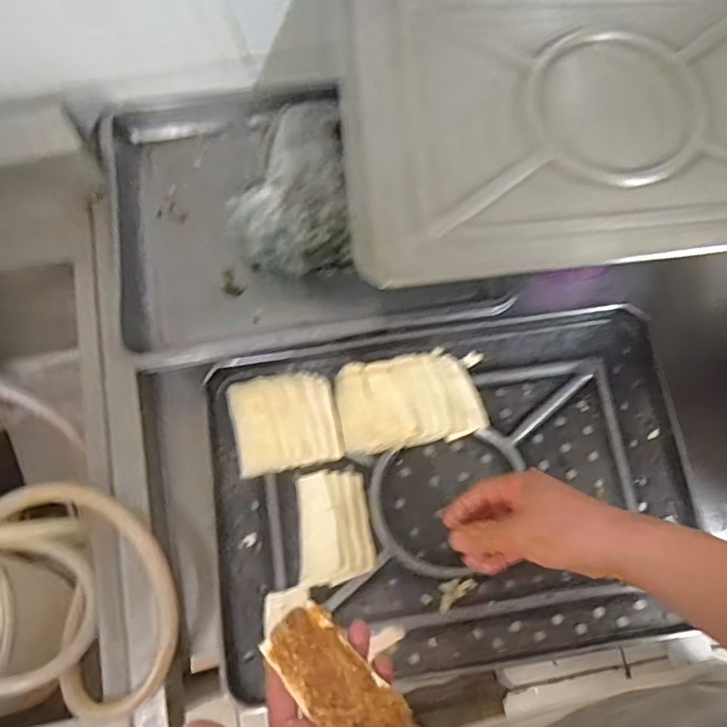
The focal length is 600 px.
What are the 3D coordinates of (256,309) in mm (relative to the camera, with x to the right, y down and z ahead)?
(-131, -62, 807)

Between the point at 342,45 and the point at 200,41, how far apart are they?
0.236 meters

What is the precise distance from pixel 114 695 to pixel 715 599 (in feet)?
2.077

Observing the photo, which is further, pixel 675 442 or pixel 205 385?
pixel 205 385

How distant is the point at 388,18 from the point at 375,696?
2.238ft

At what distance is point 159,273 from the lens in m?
0.827

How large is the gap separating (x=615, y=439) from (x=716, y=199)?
289 millimetres

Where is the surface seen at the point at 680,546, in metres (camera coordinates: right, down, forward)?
(0.228, 0.131, 0.394)

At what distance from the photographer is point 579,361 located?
0.767 m

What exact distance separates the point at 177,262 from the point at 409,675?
1.930ft

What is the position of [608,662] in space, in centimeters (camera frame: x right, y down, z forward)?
(56.3, 68.9, 124.8)

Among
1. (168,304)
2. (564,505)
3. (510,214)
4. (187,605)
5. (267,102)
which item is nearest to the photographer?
(564,505)

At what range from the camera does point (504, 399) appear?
0.758 metres

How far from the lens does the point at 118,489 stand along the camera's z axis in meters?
0.746

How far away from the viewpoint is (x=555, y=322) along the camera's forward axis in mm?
801

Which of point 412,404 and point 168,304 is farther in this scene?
point 168,304

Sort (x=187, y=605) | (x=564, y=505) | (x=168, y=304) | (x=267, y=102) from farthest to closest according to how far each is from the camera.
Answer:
(x=267, y=102), (x=168, y=304), (x=187, y=605), (x=564, y=505)

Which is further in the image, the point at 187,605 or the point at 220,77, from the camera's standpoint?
the point at 220,77

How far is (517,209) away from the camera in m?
0.635

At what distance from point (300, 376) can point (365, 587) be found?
0.272 meters

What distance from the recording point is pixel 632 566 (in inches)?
16.05

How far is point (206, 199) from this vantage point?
34.80 inches

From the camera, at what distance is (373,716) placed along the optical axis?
43.1cm
